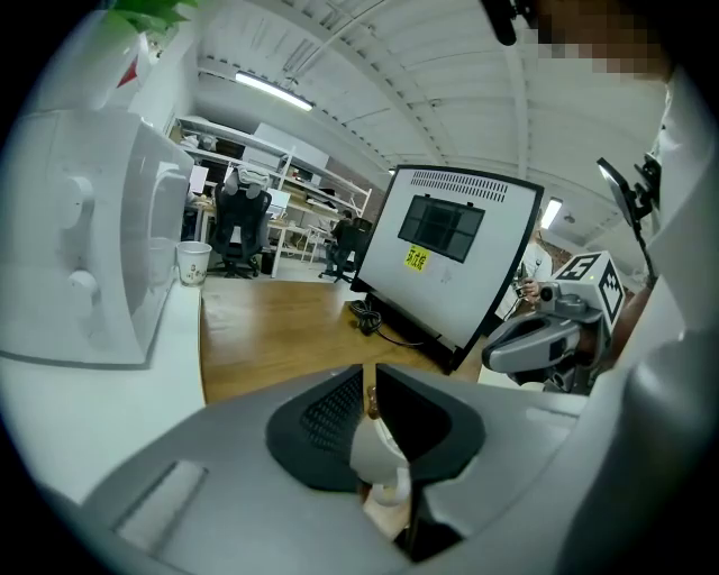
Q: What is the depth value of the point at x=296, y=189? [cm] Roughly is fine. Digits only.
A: 258
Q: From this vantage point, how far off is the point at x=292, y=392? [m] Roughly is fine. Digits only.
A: 0.07
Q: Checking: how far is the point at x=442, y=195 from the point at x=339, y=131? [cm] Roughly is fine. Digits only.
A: 359
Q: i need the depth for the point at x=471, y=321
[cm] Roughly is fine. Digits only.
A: 34
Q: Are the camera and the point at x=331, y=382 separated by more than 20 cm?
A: No.
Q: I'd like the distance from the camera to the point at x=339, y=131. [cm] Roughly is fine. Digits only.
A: 259
